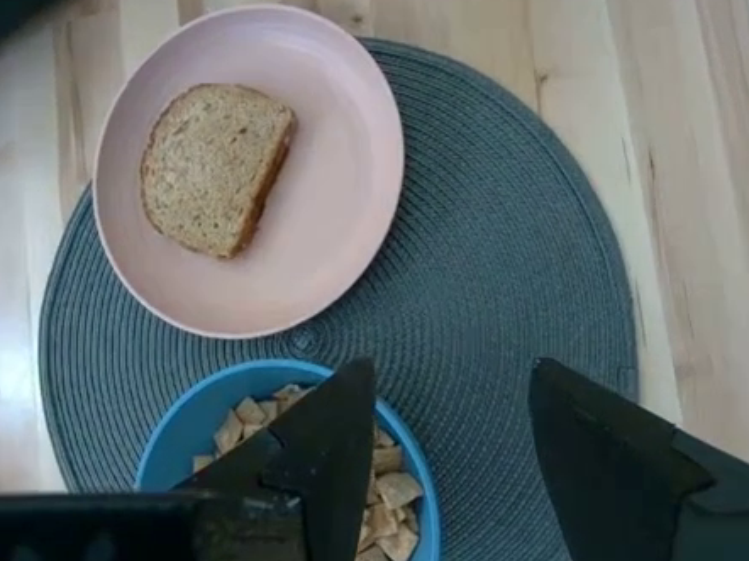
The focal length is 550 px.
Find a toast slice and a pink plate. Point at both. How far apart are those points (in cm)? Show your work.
Toast slice: pixel (222, 127), depth ≈ 32.5 cm
Pink plate: pixel (268, 48), depth ≈ 33.1 cm
Offset across the image ≈ 5.6 cm
Depth offset = 33.1 - 32.5 = 0.6 cm
Straight-line distance = √(offset across the image² + depth offset²) = √(5.6² + 0.6²) = 5.6 cm
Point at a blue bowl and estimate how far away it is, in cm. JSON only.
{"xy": [182, 439], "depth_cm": 27.6}
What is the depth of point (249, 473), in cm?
6.3
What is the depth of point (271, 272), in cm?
32.7
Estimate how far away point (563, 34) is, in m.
0.309
